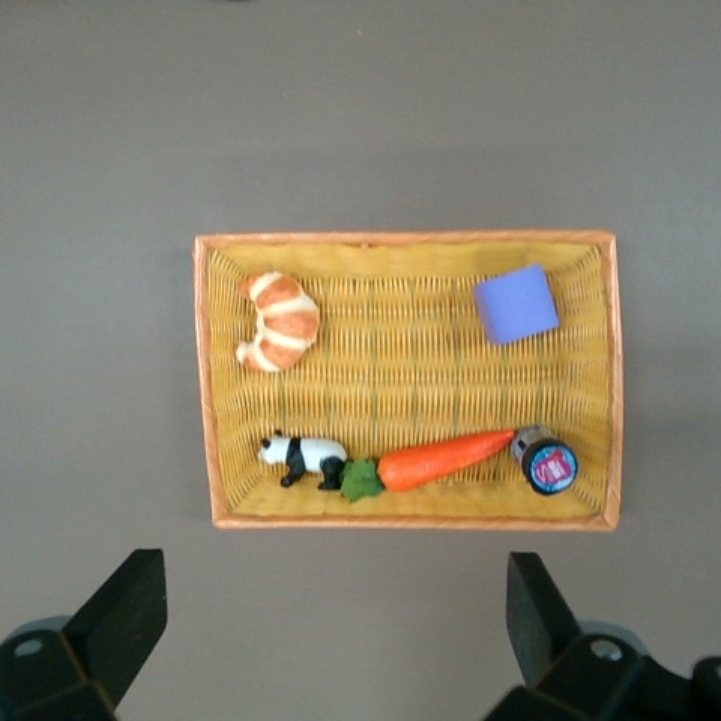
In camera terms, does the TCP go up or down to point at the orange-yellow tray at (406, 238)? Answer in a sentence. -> Go up to aim at the orange-yellow tray at (406, 238).
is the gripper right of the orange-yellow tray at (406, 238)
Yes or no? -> no
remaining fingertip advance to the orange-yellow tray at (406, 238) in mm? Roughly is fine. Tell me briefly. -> 391 mm forward.
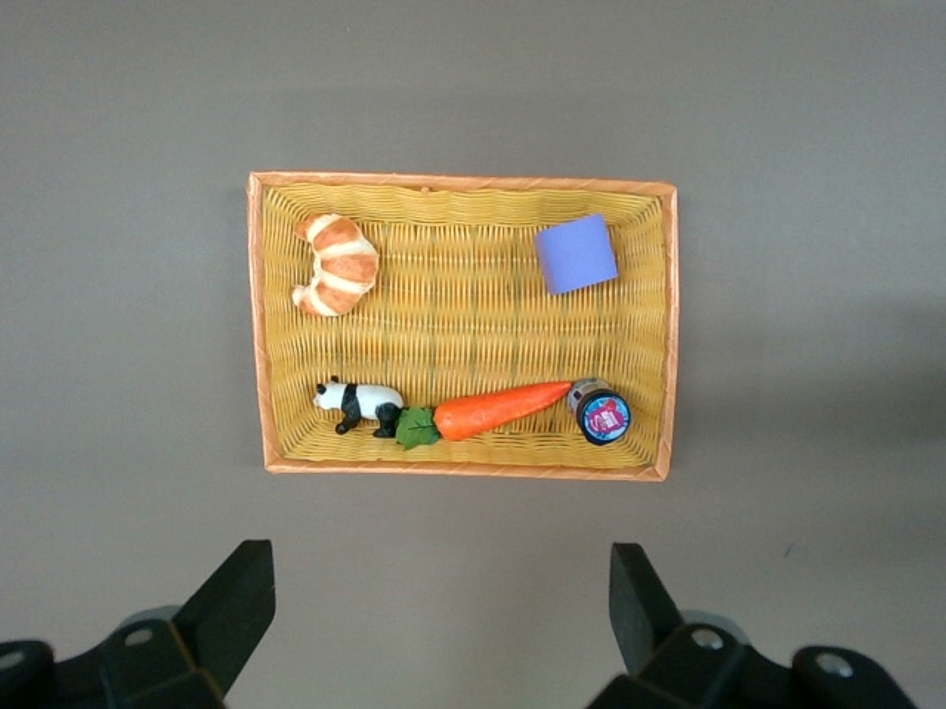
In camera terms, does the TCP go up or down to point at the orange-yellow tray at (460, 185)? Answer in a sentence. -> Go up to aim at the orange-yellow tray at (460, 185).
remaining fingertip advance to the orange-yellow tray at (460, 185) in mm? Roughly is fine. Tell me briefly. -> 377 mm forward.
